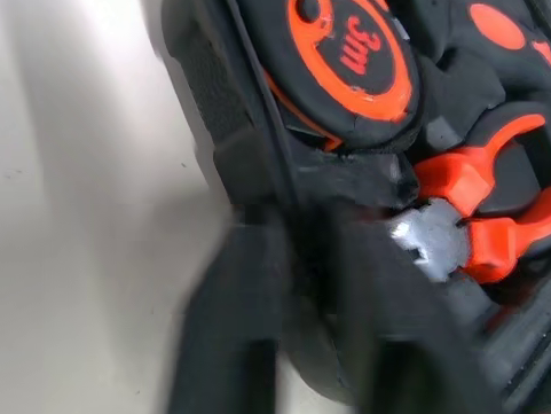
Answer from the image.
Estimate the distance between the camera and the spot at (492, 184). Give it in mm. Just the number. 134
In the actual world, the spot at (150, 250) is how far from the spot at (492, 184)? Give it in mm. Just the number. 98
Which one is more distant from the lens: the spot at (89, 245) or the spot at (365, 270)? spot at (89, 245)
